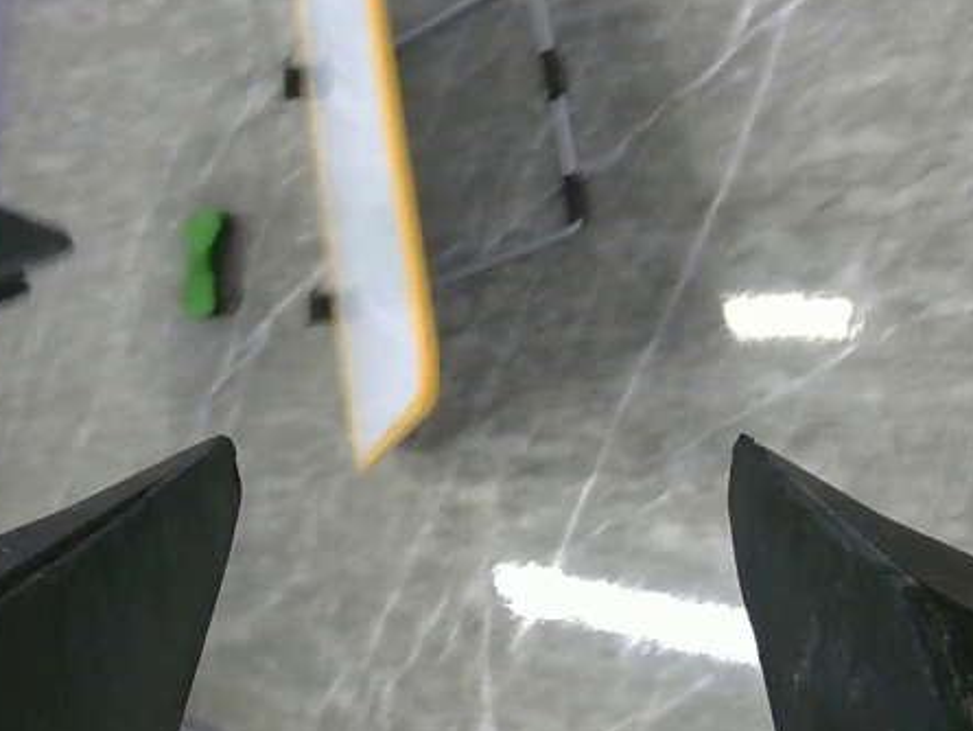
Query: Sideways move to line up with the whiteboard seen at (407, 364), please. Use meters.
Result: Something like 0.03 m left.
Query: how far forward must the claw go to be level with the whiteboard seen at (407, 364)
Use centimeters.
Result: 11 cm more.
